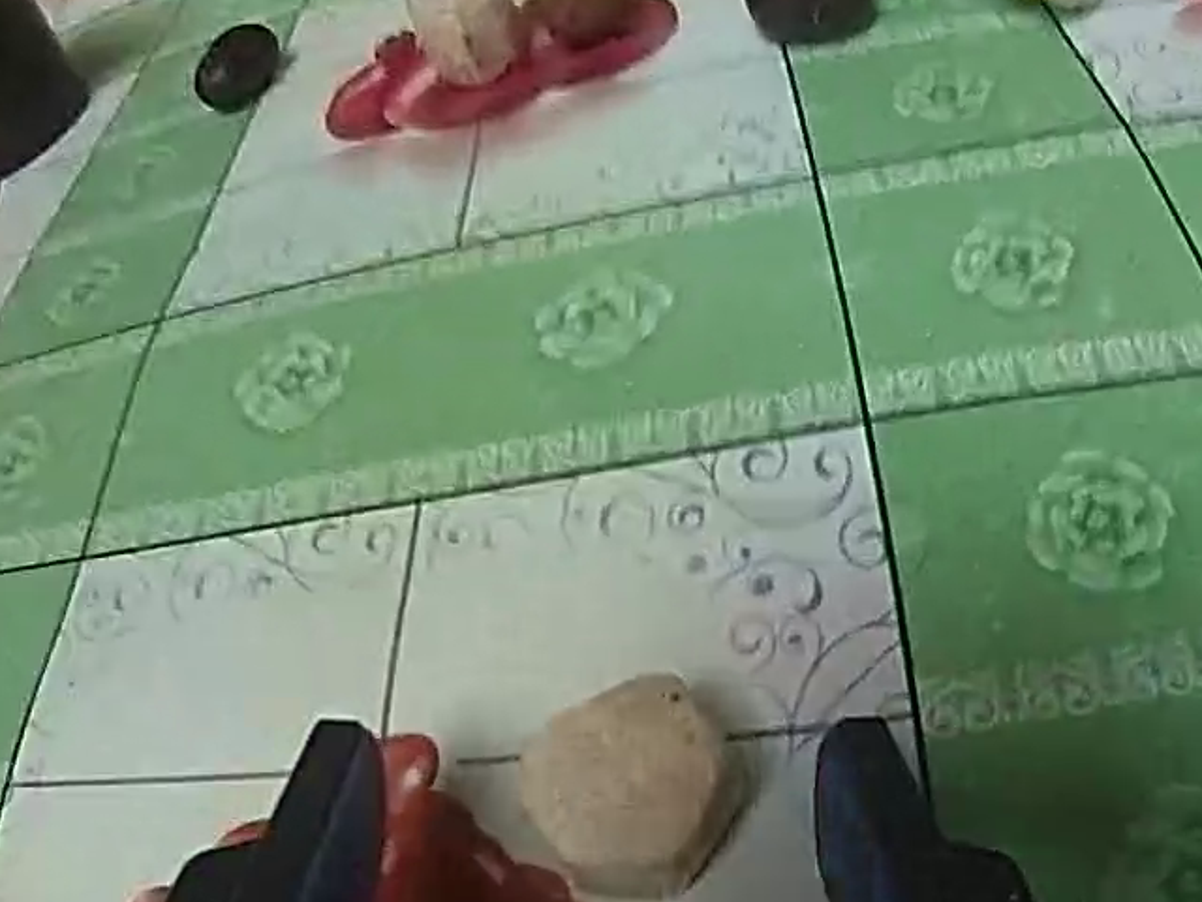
What's the beige fruit chunk near [630, 780]'s width?
2.2 cm.
How far does the camera sit from the beige fruit chunk near [630, 780]?
[a] 12.0 cm [b] 23.0 cm
a
